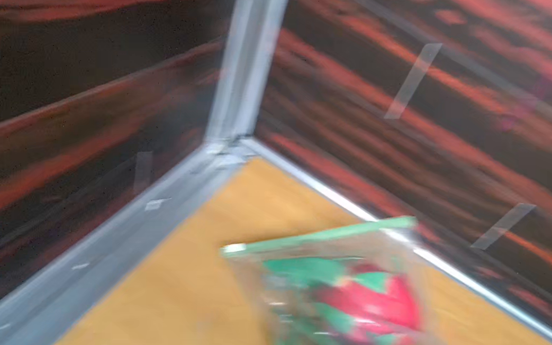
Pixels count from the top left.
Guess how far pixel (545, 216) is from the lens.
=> Approx. 47.6 centimeters.
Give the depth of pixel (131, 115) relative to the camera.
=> Approx. 41.4 centimeters.
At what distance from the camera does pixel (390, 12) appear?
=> Approx. 44.8 centimeters.
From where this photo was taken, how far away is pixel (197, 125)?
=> Approx. 55.5 centimeters.
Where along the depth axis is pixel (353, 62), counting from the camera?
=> Approx. 49.3 centimeters.
